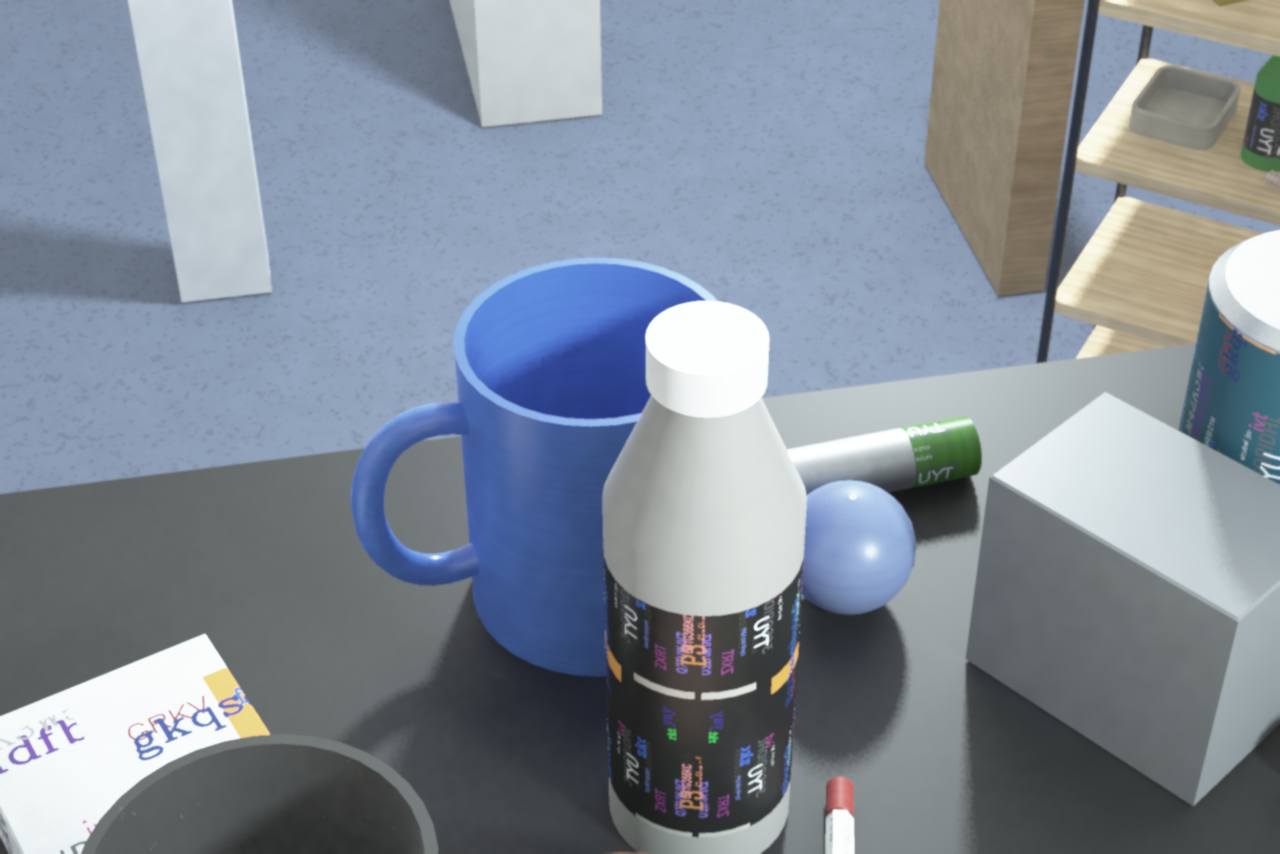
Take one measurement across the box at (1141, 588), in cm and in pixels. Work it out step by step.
Physical size ~ 9.5 cm
Edges: (1058, 718), (1226, 457)
Size in the image = sqrt((1226 - 1058)**2 + (718 - 457)**2) = 310 px
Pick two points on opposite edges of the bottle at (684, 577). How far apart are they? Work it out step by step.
Physical size ~ 5.2 cm
Edges: (604, 577), (802, 577)
Size in the image = 802 - 604 = 198 px
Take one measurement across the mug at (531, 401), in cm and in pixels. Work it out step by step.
Physical size ~ 11.4 cm
Edges: (473, 596), (574, 259)
Size in the image = sqrt((574 - 473)**2 + (596 - 259)**2) = 352 px
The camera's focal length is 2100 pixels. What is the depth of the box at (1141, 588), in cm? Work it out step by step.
Depth = focal length * physical size / size in the image = 2100 * 9.5 / 310 = 64.4 cm
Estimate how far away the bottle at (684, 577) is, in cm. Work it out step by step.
Depth = focal length * physical size / size in the image = 2100 * 5.2 / 198 = 55.2 cm
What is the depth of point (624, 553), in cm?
53.5
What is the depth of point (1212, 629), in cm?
57.7
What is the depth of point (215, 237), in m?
2.331
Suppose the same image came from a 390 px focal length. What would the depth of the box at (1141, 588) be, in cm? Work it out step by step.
Depth = focal length * physical size / size in the image = 390 * 9.5 / 310 = 12.0 cm
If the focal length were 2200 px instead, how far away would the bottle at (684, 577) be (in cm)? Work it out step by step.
Depth = focal length * physical size / size in the image = 2200 * 5.2 / 198 = 57.8 cm
